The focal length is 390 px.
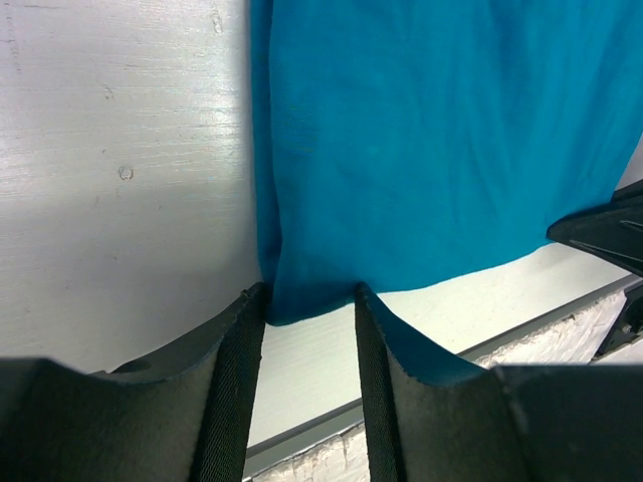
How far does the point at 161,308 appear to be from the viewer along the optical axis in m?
0.13

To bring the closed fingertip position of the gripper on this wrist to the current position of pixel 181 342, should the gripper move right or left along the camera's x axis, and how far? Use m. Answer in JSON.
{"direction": "left", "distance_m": 0.026}

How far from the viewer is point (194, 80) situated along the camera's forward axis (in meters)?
0.11

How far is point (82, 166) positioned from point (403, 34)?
10.1 centimetres

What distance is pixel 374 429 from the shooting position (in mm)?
110

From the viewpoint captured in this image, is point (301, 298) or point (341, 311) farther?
point (341, 311)

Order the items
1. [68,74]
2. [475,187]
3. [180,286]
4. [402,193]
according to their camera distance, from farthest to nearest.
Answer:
[475,187], [402,193], [180,286], [68,74]

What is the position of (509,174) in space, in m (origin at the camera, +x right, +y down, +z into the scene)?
(0.086, -0.033, 0.183)

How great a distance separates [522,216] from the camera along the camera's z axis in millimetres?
209

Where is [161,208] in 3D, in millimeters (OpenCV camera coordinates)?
(-50, -11, 118)

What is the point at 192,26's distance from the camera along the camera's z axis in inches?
3.95

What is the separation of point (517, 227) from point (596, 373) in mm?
196

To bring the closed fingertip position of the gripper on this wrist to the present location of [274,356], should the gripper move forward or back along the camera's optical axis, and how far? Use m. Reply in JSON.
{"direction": "forward", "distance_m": 0.024}

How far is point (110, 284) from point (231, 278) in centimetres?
3.9

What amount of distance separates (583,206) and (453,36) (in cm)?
15.2

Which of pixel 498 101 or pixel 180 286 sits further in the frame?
pixel 498 101

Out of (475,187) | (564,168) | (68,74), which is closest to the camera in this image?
(68,74)

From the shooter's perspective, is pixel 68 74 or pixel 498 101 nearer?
pixel 68 74

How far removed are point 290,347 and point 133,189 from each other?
9.7cm

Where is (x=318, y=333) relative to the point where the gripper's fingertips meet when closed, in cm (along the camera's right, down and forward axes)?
(0.4, 1.7, 3.2)

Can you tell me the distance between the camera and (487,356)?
0.919 feet

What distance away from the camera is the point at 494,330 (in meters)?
0.28

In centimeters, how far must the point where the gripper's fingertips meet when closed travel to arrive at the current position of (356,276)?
2.7

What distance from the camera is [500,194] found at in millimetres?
187

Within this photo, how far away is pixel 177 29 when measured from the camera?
0.10 m

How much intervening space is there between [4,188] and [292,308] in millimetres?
96

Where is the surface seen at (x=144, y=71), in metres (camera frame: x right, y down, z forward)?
(-0.047, -0.044, 0.099)
